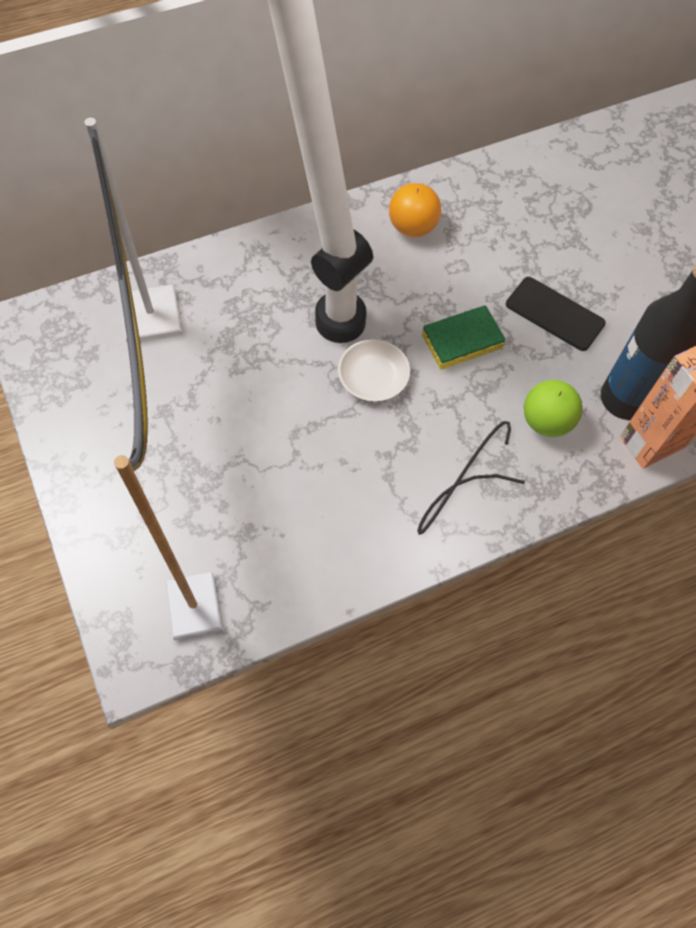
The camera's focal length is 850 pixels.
Prompt: Which is closest to the camera between pixel x=679, y=700 and the phone at pixel x=555, y=314?
Response: The nearer one is the phone at pixel x=555, y=314.

Prompt: At what distance from the camera does the bowl at pixel x=373, y=370 appear?
Response: Its depth is about 123 cm.

Prompt: Compare pixel x=50, y=533 with pixel x=38, y=583: which one is closer to the camera?
Response: That's pixel x=50, y=533.

Prompt: Can you tell me which is farther away, pixel x=491, y=324 or pixel x=365, y=176?
Response: It would be pixel x=365, y=176.

Prompt: What's the z-distance of the sponge at pixel x=463, y=337 from the camera?
Response: The depth is 124 cm.

Prompt: Let me know the depth of pixel x=173, y=333.
Response: It's 125 cm away.

Prompt: Between the sponge at pixel x=463, y=337 and the phone at pixel x=555, y=314, what's the distance?
Response: 16 cm

Prompt: From where this photo was taken, how far away is pixel x=403, y=221?
Response: Pixel x=403, y=221 sits about 129 cm away.

